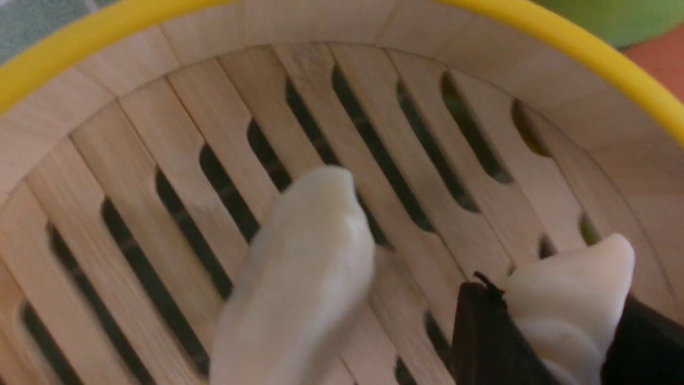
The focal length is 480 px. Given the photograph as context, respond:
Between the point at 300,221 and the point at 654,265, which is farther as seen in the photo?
the point at 654,265

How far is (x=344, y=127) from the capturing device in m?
0.137

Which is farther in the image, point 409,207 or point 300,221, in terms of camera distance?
point 409,207

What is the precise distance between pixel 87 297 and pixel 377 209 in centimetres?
8.0

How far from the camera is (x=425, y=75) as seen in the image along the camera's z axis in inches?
5.54

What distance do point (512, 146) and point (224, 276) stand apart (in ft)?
0.297

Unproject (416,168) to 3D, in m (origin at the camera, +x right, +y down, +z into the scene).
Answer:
(0.021, -0.009, 0.139)

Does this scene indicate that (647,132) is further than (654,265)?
No

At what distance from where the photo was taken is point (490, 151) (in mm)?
143

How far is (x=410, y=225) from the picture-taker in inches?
5.43

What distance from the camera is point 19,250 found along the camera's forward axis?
0.395 feet

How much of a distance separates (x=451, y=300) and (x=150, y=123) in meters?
0.096

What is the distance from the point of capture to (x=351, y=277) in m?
0.114

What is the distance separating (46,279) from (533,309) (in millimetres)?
117

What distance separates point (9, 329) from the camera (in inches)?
4.68

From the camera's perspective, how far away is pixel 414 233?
13.8 centimetres

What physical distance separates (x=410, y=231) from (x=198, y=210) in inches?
2.33

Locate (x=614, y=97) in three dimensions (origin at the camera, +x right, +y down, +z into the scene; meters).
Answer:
(0.066, -0.025, 0.119)

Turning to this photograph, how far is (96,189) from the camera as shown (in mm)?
126

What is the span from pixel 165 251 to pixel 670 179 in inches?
5.27

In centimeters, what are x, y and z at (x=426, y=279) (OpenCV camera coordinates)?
(2.3, 2.3, 13.7)
